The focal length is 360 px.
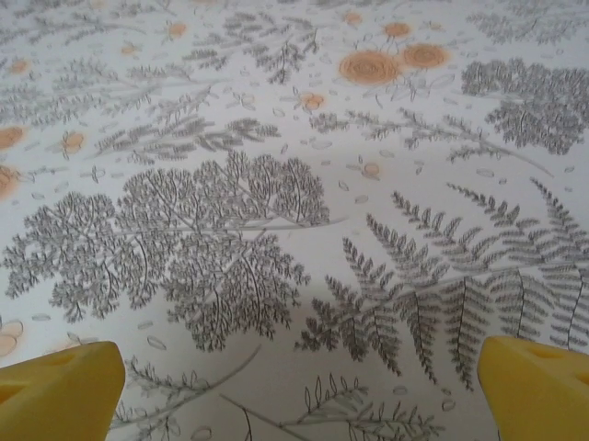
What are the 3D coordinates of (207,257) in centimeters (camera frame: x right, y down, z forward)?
(-4.1, 1.7, 16.4)

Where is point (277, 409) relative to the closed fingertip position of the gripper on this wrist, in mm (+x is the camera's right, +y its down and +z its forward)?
(-8, 32, 34)

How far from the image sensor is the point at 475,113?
0.701 feet

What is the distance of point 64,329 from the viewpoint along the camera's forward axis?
14.7 centimetres

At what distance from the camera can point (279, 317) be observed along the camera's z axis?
5.79 inches

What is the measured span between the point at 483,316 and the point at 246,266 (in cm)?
10.1

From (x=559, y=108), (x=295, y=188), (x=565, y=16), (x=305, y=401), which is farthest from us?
(x=565, y=16)

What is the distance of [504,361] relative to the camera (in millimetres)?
84

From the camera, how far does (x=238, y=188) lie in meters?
0.187

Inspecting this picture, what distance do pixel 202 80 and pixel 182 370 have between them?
0.188 meters

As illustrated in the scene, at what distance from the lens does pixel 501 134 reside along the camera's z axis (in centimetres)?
20.3

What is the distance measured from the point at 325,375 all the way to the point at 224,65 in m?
0.214

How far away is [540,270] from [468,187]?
5.1 cm

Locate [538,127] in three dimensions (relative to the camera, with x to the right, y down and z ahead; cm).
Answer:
(13.9, -5.4, 20.5)

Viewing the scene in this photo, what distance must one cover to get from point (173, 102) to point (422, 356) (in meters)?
0.204

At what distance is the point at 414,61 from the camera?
24.7cm

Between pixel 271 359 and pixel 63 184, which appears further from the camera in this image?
pixel 63 184

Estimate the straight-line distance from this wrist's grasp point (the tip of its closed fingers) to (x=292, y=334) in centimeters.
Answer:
5.0

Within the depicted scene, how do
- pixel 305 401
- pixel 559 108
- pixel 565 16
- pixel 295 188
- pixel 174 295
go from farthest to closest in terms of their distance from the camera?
pixel 565 16, pixel 559 108, pixel 295 188, pixel 174 295, pixel 305 401

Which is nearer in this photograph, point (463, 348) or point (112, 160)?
point (463, 348)

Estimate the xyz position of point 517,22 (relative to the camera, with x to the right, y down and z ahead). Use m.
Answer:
(0.168, -0.151, 0.271)

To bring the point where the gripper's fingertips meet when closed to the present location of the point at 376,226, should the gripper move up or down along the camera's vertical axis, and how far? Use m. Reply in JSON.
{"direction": "up", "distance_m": 0.033}

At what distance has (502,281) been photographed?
0.152 m

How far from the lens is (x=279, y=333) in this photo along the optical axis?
143 mm

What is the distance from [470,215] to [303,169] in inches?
3.41

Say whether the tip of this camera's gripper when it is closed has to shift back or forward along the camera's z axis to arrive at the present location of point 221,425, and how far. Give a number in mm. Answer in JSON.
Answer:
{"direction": "forward", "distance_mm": 32}
